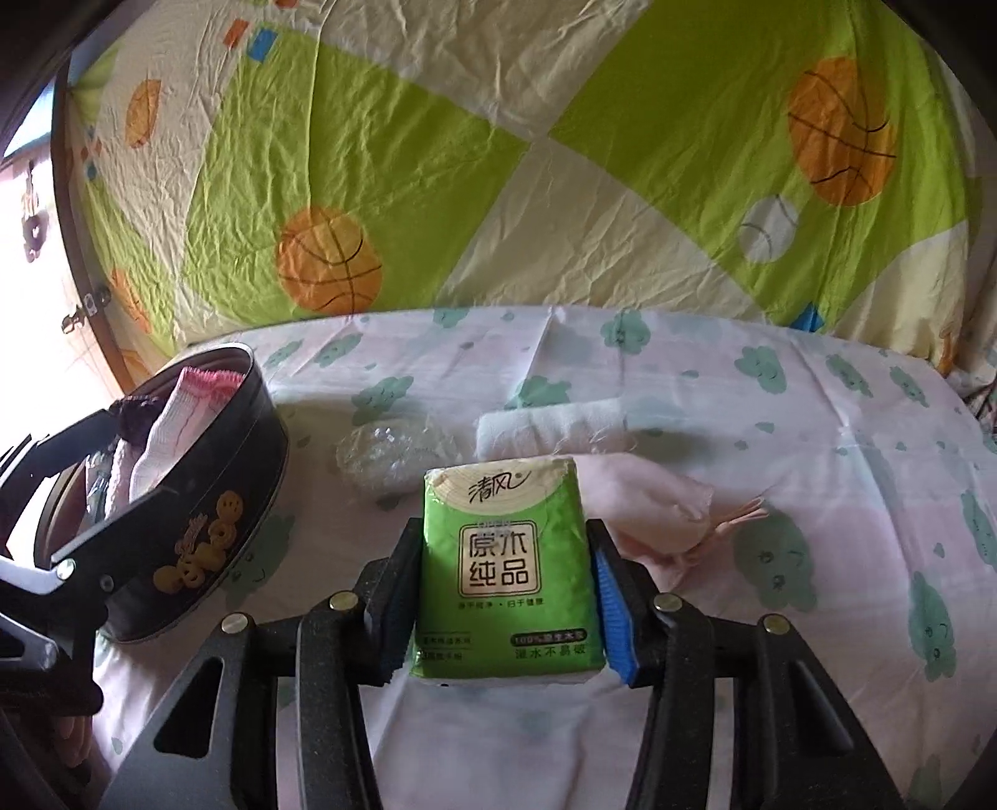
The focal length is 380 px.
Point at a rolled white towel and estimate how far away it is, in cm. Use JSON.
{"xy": [552, 430], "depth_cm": 19.1}
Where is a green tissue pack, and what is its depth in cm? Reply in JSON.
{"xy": [506, 567], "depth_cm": 9.6}
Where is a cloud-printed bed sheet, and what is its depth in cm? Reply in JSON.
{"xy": [779, 399], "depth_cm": 22.2}
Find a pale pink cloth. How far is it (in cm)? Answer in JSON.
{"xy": [655, 505], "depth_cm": 14.3}
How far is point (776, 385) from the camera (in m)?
0.23
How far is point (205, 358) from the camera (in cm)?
28.6
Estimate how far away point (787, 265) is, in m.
0.27
